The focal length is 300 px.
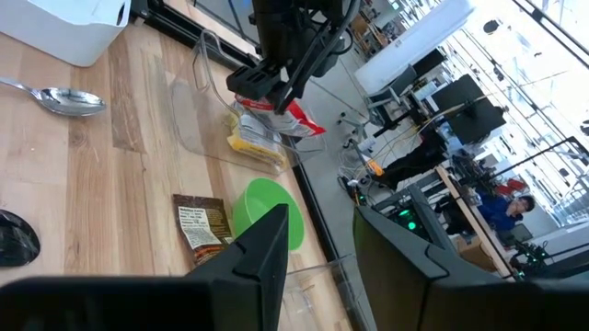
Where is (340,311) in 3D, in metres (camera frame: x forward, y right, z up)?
(0.499, 0.076, -0.242)

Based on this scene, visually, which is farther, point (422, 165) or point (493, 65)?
point (493, 65)

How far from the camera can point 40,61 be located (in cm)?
33.7

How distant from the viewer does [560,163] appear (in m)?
3.241

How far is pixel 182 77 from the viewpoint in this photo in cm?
51.7

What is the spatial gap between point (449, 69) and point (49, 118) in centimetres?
481.0

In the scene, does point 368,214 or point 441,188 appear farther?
point 441,188

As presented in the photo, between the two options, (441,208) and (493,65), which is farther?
(493,65)

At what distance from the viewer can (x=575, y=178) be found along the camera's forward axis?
10.470 feet

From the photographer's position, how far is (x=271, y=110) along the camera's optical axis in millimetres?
441

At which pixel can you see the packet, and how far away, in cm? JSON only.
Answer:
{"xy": [275, 116], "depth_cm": 45.8}

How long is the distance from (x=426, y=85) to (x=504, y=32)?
1.874 metres

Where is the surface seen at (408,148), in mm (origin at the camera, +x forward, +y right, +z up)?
(3698, 1405, 229)

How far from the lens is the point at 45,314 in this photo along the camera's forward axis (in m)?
0.035

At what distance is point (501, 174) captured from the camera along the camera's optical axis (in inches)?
126.62

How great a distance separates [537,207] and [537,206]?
0.014 m

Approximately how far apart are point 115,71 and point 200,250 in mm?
280

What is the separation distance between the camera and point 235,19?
3.321 m
